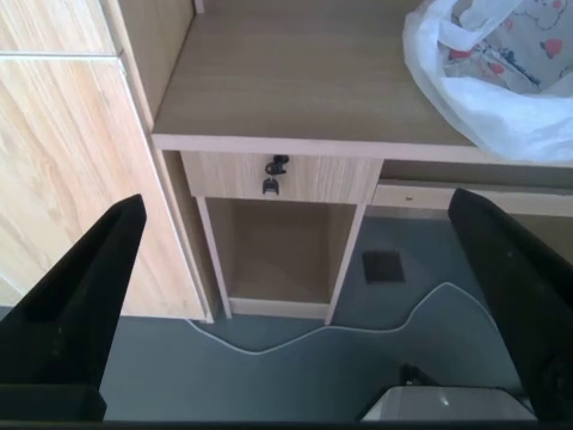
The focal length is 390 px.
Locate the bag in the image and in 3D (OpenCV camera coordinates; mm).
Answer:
(510, 60), at (354, -245, 649)

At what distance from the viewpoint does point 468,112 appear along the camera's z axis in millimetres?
509

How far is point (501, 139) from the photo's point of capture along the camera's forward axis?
50.3cm

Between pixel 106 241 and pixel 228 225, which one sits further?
pixel 228 225

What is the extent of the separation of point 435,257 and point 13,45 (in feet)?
3.914

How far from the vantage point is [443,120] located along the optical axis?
565 millimetres

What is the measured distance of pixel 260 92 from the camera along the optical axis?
23.22 inches

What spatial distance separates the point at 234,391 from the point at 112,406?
1.024 ft

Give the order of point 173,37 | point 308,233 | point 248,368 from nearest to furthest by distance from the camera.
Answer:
1. point 173,37
2. point 248,368
3. point 308,233

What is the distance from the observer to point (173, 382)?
38.90 inches

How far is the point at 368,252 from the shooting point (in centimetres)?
124.5

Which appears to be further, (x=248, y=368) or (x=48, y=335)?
(x=248, y=368)

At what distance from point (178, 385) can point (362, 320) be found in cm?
53.4

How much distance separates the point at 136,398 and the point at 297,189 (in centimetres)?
72.9

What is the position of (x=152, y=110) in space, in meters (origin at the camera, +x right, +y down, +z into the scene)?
(-0.184, -0.142, 0.525)

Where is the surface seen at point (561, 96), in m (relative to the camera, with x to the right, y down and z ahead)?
(0.329, -0.143, 0.495)

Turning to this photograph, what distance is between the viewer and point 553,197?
62.8 cm

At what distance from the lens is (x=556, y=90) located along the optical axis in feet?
1.816
